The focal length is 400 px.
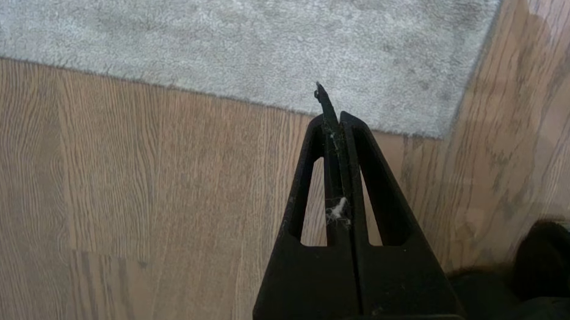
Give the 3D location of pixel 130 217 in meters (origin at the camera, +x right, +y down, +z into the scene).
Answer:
(-0.221, 0.082, 0.582)

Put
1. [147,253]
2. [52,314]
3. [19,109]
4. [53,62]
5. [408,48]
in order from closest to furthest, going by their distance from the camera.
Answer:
[408,48]
[53,62]
[19,109]
[147,253]
[52,314]

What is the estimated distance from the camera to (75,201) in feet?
1.905

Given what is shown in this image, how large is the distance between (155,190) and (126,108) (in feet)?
0.398

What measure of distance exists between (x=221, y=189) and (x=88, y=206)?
20.0 centimetres

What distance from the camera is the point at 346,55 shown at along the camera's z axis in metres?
0.446

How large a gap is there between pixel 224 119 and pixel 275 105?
70mm

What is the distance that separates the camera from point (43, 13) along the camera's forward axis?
45.5cm

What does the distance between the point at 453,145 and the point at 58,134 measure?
1.694 ft

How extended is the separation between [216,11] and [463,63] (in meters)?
0.286

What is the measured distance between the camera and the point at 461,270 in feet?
1.918

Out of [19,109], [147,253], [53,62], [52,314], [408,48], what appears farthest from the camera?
[52,314]

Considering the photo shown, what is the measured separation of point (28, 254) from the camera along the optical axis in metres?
0.643

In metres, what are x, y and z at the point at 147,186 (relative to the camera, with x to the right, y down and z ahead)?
(-0.189, 0.037, 0.555)

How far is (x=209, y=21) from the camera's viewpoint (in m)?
0.444

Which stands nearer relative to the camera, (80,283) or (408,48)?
(408,48)

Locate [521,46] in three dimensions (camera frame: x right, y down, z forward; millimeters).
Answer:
(274, -132, 440)

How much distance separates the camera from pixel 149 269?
2.046 feet

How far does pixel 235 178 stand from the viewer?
1.767ft

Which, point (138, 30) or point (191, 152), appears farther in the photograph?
point (191, 152)

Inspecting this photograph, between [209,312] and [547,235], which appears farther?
[209,312]

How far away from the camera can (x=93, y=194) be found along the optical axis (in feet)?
1.874

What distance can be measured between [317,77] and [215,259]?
318 millimetres
